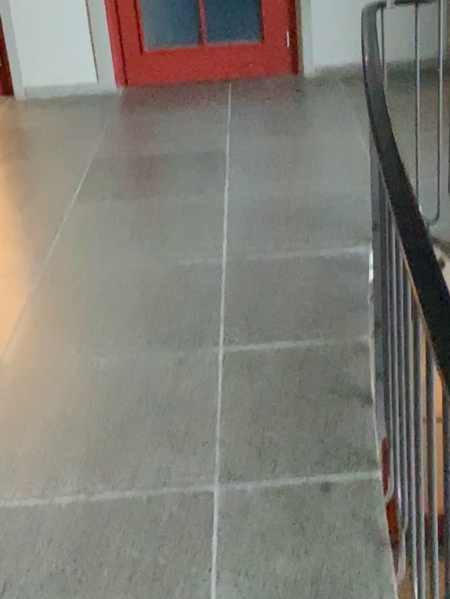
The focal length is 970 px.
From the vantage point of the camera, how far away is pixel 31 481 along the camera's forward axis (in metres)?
2.57

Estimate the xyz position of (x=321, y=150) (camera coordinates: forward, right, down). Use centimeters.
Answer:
(477, 49, -75)

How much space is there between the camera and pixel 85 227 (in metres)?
4.12

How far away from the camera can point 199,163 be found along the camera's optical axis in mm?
4739

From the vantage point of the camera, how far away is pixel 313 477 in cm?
246

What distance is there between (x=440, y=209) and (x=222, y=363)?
99cm

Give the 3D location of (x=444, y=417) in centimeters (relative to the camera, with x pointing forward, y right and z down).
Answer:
(131, 30, 16)

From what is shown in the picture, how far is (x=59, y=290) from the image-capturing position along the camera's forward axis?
3586mm

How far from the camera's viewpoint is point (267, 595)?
214cm

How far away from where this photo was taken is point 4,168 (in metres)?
4.90

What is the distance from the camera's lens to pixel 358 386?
2.83m

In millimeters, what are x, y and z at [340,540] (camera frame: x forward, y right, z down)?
(2255, 265, 549)

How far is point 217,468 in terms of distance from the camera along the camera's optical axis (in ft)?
8.36
